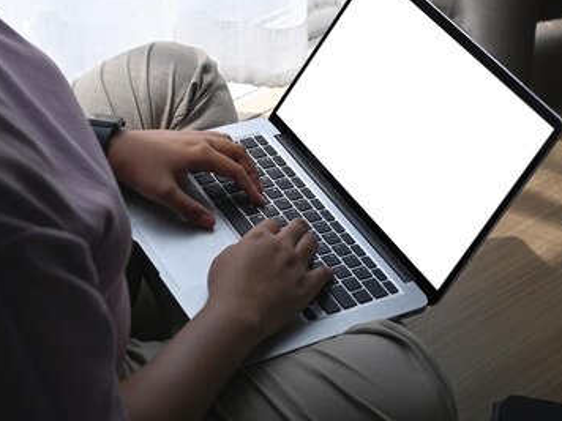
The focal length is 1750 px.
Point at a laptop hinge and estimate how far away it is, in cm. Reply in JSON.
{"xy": [346, 210], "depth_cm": 193.4}
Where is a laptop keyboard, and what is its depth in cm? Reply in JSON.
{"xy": [314, 213], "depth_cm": 191.7}
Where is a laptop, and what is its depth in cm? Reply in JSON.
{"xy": [370, 166], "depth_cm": 193.9}
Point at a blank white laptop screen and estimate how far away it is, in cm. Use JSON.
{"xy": [412, 125], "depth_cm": 193.2}
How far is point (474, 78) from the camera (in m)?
1.898
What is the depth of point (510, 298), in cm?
217.7
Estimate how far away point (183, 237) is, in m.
1.829
